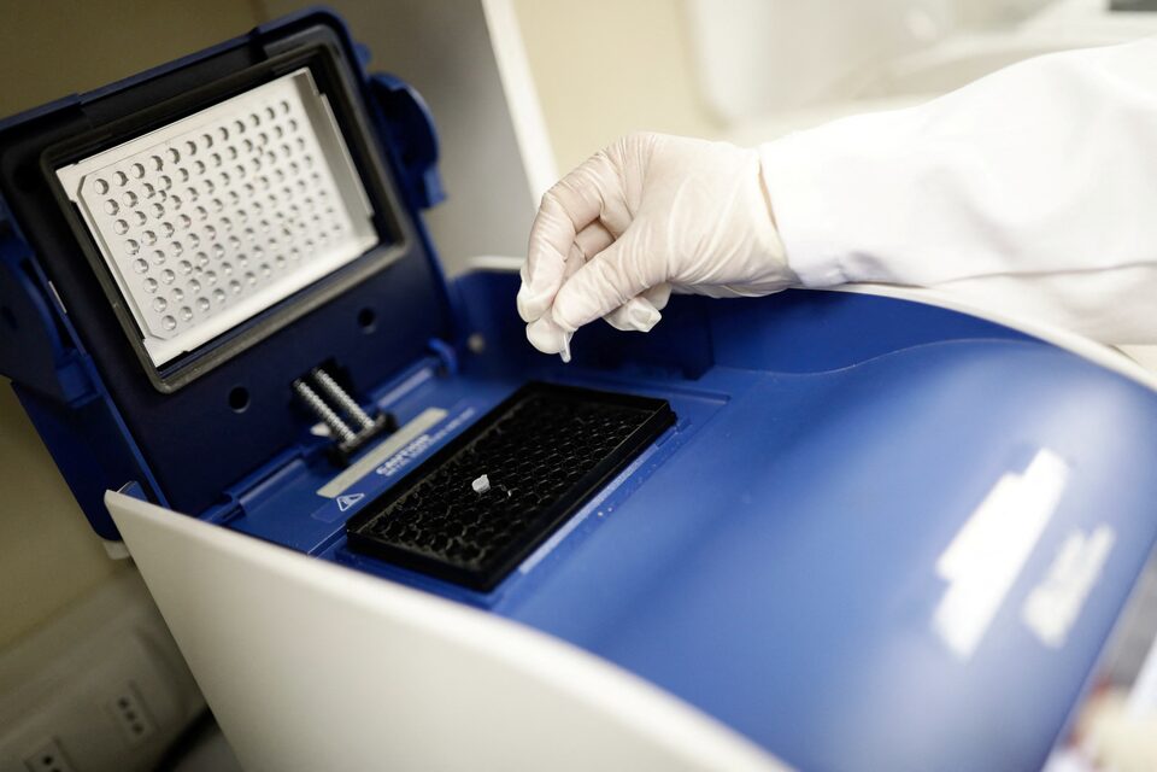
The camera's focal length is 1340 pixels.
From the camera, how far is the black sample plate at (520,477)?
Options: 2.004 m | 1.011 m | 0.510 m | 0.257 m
0.510 m
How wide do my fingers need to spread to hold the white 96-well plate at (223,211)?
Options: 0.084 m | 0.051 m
0.084 m
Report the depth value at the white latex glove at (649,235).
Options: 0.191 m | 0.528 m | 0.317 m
0.528 m
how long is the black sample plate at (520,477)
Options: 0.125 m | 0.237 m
0.125 m
